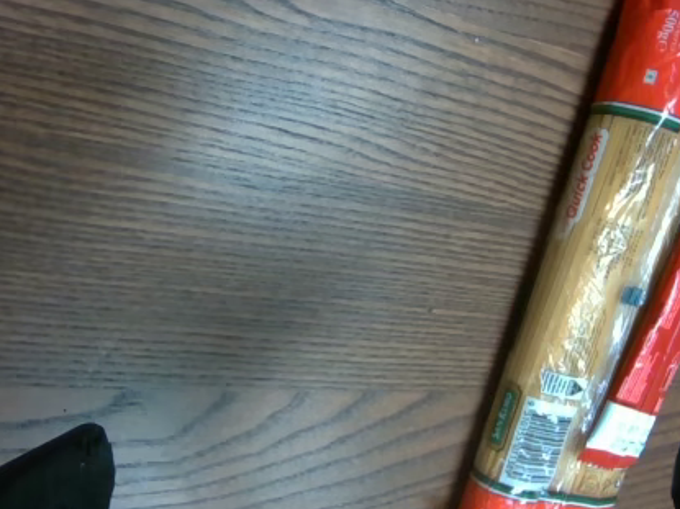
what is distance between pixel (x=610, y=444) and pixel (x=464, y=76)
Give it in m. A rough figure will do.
0.18
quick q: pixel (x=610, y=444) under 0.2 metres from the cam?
no
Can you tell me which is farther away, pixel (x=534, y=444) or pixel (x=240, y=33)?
pixel (x=534, y=444)
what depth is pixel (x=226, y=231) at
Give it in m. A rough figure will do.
0.21
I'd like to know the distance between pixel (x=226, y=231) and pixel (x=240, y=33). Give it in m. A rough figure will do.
0.07
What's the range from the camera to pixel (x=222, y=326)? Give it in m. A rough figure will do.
0.21
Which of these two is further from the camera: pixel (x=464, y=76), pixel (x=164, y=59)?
pixel (x=464, y=76)
